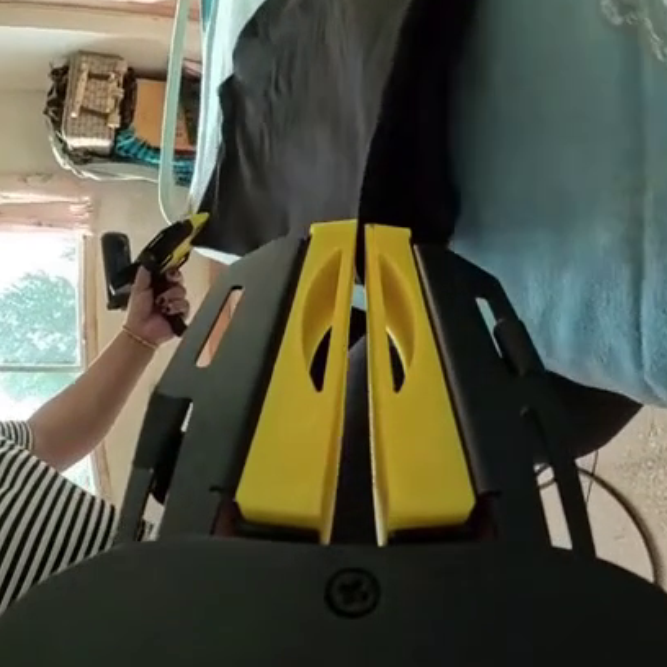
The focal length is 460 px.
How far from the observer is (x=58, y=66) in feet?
8.485

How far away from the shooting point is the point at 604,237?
0.571 feet

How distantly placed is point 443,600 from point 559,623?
15 mm

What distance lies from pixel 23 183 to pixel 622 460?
14.016 ft

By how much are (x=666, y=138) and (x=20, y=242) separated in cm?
455.9

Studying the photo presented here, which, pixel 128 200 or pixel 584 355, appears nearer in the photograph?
pixel 584 355

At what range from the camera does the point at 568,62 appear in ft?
0.589

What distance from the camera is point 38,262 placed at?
11.960 ft

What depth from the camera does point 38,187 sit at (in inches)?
129.16

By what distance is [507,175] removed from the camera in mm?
227

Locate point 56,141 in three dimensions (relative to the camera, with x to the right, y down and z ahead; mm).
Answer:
(-1986, -1253, 2686)

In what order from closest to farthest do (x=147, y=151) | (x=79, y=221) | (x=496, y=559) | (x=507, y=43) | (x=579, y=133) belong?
(x=496, y=559)
(x=579, y=133)
(x=507, y=43)
(x=147, y=151)
(x=79, y=221)

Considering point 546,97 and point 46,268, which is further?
point 46,268

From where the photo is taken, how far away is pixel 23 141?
3.129 metres

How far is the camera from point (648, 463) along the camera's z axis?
2.521 ft

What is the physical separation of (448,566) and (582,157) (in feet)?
0.637

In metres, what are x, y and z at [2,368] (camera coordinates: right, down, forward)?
(-3.219, 0.487, 3.852)

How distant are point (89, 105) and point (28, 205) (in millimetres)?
1348

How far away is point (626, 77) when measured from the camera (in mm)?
152

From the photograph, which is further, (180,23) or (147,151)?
(147,151)

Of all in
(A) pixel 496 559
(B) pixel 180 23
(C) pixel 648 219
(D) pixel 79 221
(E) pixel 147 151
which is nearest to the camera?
(A) pixel 496 559

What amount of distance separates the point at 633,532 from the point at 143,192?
3998 mm

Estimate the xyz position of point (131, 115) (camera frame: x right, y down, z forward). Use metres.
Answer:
(-1.459, -1.474, 2.793)
